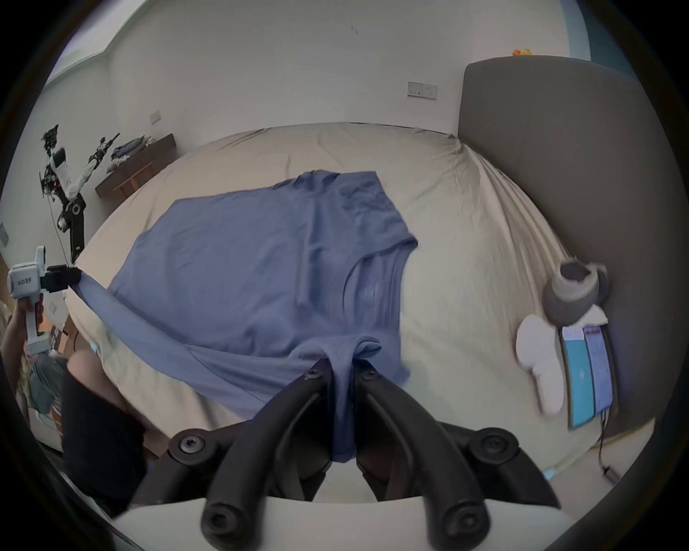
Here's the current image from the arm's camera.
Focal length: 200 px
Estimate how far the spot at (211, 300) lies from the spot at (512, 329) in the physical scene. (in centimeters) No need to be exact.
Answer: 42 centimeters
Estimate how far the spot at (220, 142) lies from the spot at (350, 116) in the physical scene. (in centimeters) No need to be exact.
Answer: 89 centimeters
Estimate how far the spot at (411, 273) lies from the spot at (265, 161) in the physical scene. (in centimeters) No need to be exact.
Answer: 64 centimeters
